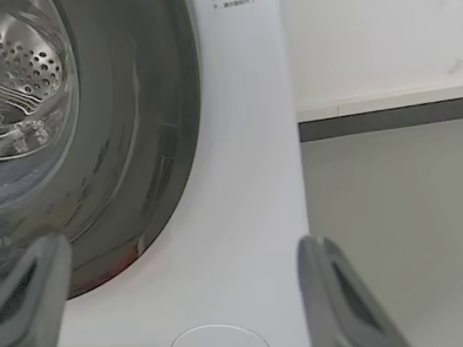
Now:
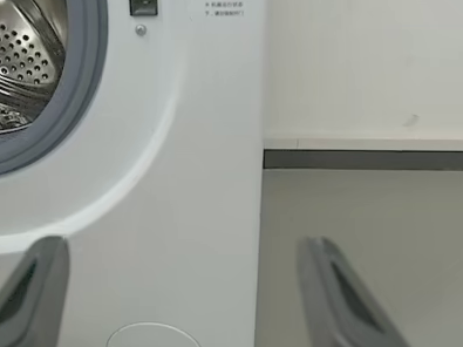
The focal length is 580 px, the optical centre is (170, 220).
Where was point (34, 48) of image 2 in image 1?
[53, 63]
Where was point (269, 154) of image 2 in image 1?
[307, 127]
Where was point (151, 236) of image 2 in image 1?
[197, 239]
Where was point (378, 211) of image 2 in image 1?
[433, 168]
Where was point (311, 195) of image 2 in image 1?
[359, 162]
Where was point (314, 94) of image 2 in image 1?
[347, 57]
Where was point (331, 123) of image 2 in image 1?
[369, 84]
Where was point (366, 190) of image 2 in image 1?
[417, 148]
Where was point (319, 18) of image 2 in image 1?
out of view
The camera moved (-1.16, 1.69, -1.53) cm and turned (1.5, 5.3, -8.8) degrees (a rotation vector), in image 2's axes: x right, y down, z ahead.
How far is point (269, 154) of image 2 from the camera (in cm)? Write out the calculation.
Same point in image 1: (307, 127)
Lens distortion: small
Without the rotation = (307, 127) rotated by (-1.5, -5.3, 8.8) degrees = (262, 161)
Parallax in x = 262 − 269 = -7 px, too small to triangulate
Estimated depth ≈ 114.7 cm
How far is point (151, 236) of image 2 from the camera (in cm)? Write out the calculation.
Same point in image 1: (197, 239)
Lens distortion: small
Without the rotation = (197, 239) rotated by (-1.5, -5.3, 8.8) degrees = (139, 254)
Parallax in y = 254 − 236 = 18 px
Pixels from centre = 254 − 220 = 34 px
Depth = (focal length × move down − pixels from centre × move ahead) ÷ parallax = (580 × 1.69 − 34 × (-1.53)) ÷ 18 = (980.2 − (-52.02)) ÷ 18 = 1032.22 ÷ 18 = 57.3 cm
